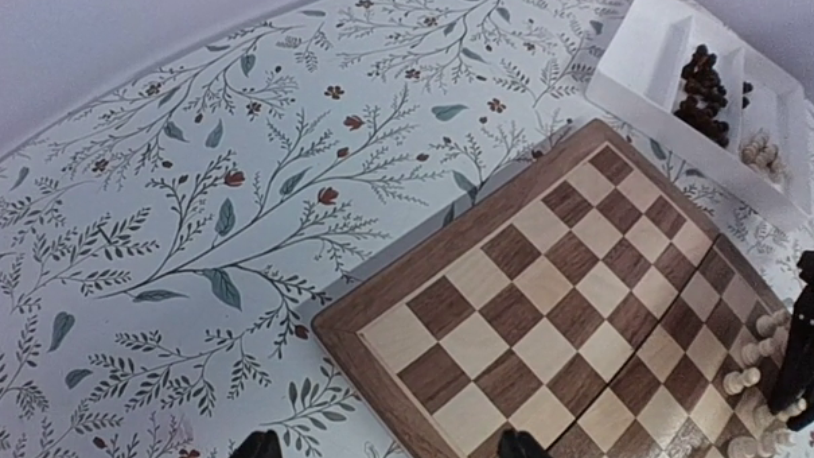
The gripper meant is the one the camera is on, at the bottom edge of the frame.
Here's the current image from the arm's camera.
Is the white partitioned tray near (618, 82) on the left or right of the gripper as seen in the photo?
=> Right.
Compared with the jaws, is the pale pawn near (737, 381) on the left or the right?
=> Right.
How far in front of the tool tip does the white partitioned tray sit along the tool axis, ignoring sideways offset in centimeters?
=> ~32.3 cm.
What is the projected distance from the fingertips to the pale pawn near (737, 381) along the approach direction in centimeters?
=> ~10.1 cm.
How far should the fingers shift up or down, in the wrist frame, to be in line with the white partitioned tray in centimeters?
=> Up by 4.2 cm.
